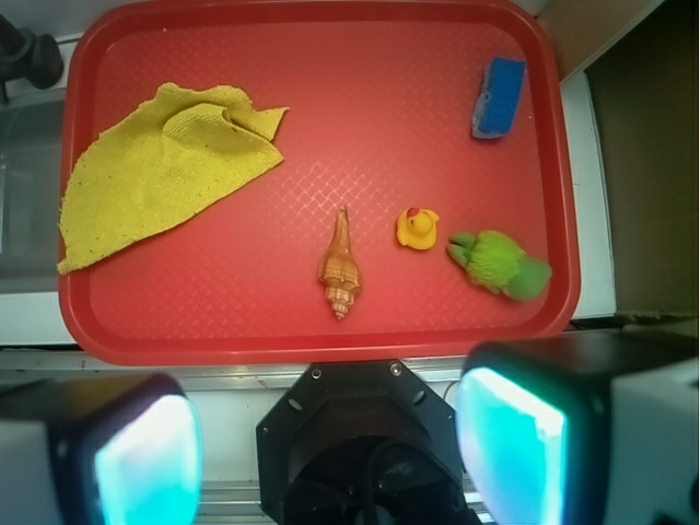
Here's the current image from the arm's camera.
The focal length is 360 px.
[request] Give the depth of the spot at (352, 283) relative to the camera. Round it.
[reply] 0.26 metres.
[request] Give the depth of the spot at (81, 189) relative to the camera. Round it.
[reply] 0.29 metres.
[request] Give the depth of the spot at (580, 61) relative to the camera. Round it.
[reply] 0.27 metres.
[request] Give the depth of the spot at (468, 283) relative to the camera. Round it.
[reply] 0.29 metres.
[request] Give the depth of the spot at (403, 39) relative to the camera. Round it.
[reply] 0.31 metres.
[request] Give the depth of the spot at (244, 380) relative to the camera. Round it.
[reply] 0.29 metres.
